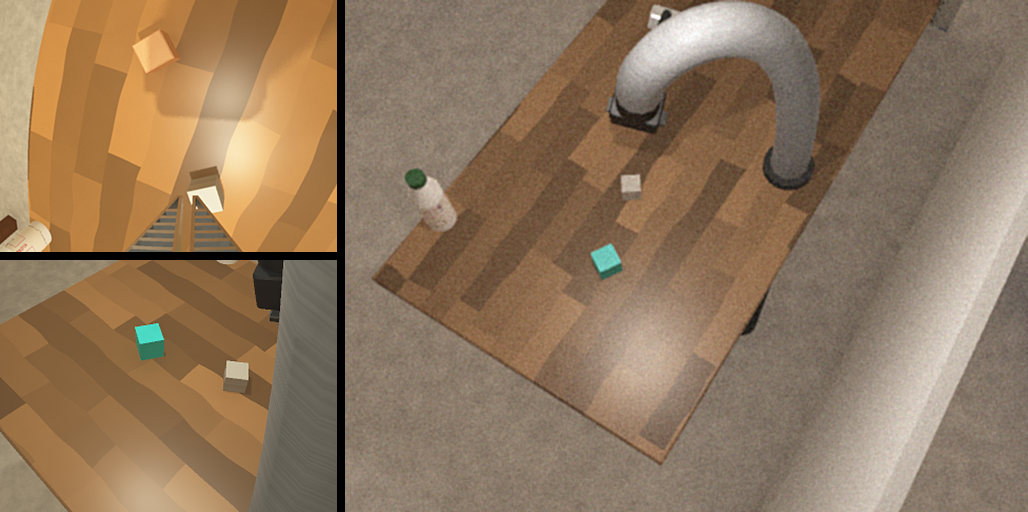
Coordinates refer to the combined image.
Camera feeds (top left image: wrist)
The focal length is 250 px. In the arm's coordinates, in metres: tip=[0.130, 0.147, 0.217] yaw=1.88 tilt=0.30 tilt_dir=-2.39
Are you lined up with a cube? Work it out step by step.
Cube: pixel (208, 192)
Spot straight below the gripper: (208, 143)
Error right in the picture ≈ 0.003 m
Error up in the picture ≈ -0.043 m
Picture right, in the arm's axes = (cos(yaw), sin(yaw)) = (cos(1.88), sin(1.88)) = (-0.304, 0.953)
Picture up, in the arm's axes = (-sin(yaw), cos(yaw)) = (-0.953, -0.304)
Move = error right · picture right + error up · picture up = 0.003 · (-0.304, 0.953) + (-0.043) · (-0.953, -0.304) = (0.040, 0.016) m
Target = tip + move = (0.130, 0.147) + (0.040, 0.016) = (0.170, 0.163) m
Distance to move = √(0.040² + 0.016²) = 0.043 m
Lined up (within 0.02 m)? 0.043 ≥ 0.02, so no
